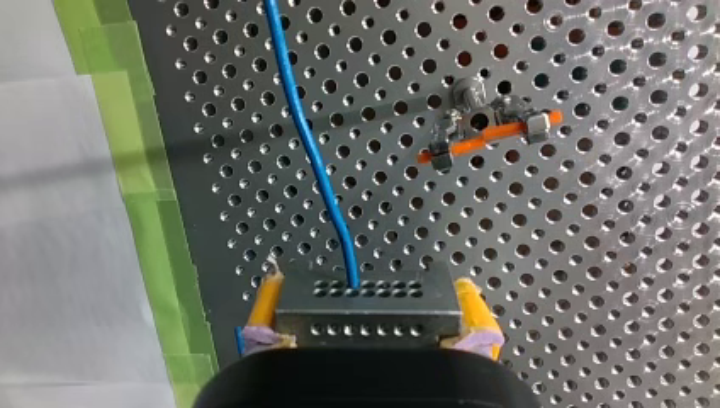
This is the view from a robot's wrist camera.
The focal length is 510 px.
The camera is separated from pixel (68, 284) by 40 centimeters.
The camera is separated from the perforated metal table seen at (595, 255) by 31 centimeters.
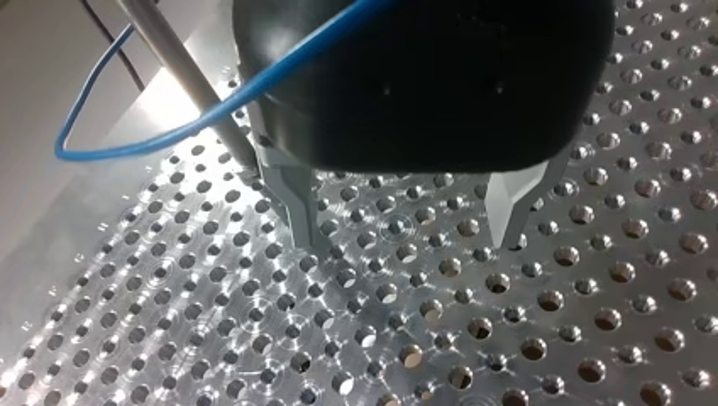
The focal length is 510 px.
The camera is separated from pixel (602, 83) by 24 centimeters.
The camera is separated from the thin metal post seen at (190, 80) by 22 centimeters.
